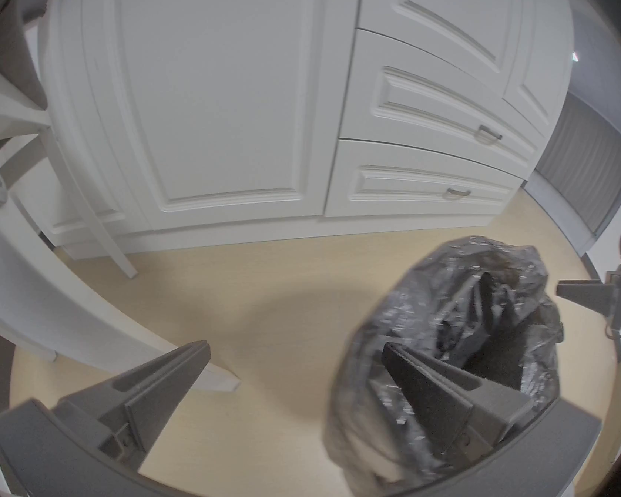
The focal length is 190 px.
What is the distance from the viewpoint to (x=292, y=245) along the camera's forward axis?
0.488 m

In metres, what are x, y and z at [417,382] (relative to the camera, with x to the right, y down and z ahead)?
(0.047, 0.057, 0.066)

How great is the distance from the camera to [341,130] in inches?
11.78

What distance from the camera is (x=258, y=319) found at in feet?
1.168

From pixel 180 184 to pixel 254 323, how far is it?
304 millimetres

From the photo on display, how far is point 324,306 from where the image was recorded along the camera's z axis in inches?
15.40

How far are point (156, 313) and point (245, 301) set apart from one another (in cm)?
20.4

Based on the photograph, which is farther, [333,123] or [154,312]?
[154,312]

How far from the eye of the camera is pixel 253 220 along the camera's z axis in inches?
16.54

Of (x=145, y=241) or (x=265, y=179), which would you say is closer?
(x=265, y=179)

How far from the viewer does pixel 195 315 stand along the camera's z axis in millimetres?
339

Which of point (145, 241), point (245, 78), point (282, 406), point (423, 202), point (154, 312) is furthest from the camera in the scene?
point (423, 202)

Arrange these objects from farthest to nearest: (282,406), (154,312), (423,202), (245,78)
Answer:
(423,202) → (154,312) → (282,406) → (245,78)

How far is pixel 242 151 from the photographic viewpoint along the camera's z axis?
11.44 inches

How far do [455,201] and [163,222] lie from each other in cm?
78.2

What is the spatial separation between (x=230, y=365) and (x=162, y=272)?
281 millimetres

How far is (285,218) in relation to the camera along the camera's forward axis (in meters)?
0.438

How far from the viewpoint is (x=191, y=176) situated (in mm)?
297

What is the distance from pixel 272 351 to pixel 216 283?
0.634 feet

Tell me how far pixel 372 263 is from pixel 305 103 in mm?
381

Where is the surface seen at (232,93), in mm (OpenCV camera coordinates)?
(-109, -226, 217)

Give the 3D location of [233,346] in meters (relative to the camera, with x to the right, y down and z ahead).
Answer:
(-0.141, 0.183, 0.314)
